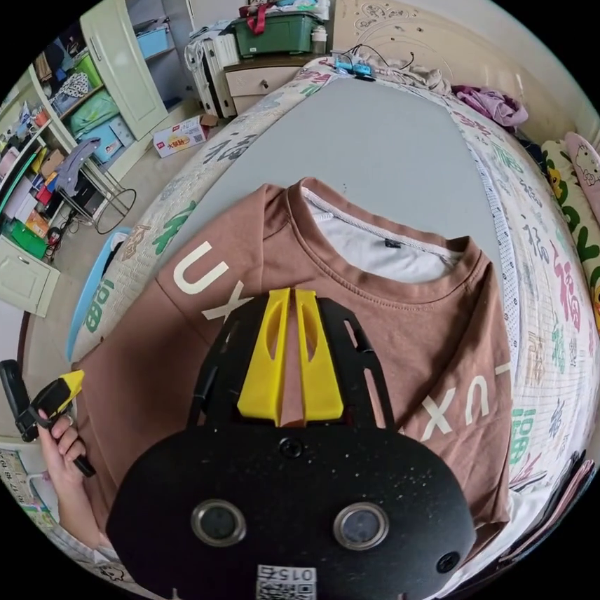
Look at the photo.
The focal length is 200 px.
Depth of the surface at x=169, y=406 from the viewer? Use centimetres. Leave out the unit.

17.2

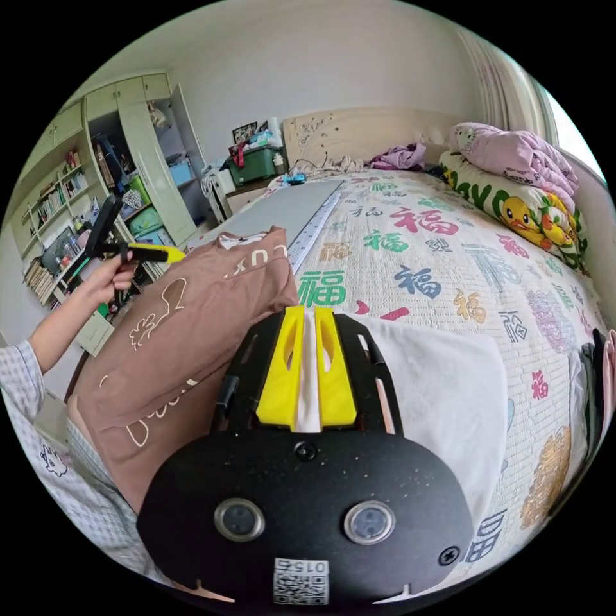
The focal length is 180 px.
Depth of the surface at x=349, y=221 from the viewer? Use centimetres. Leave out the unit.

56.5

